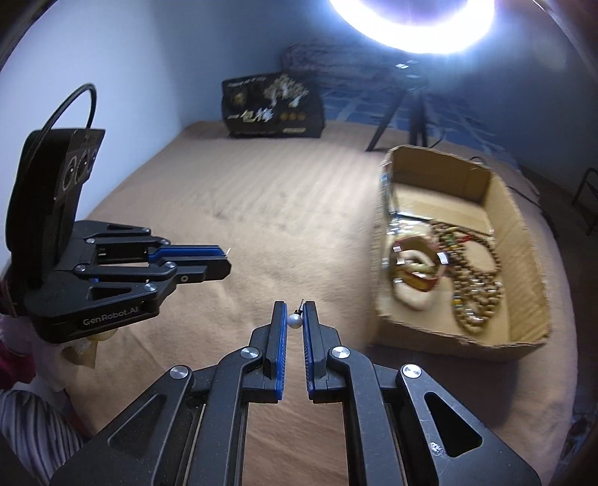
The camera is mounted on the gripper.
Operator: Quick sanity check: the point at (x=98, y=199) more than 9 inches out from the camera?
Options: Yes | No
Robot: Yes
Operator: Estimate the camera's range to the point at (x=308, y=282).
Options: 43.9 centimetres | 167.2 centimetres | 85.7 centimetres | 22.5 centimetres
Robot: 22.5 centimetres
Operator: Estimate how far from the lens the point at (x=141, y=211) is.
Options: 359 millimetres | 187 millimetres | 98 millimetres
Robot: 359 millimetres
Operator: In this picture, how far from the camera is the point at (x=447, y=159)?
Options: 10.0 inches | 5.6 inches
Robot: 10.0 inches
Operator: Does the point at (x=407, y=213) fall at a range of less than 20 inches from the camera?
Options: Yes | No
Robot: Yes
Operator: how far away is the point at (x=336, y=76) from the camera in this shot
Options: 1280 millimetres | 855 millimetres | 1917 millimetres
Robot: 855 millimetres
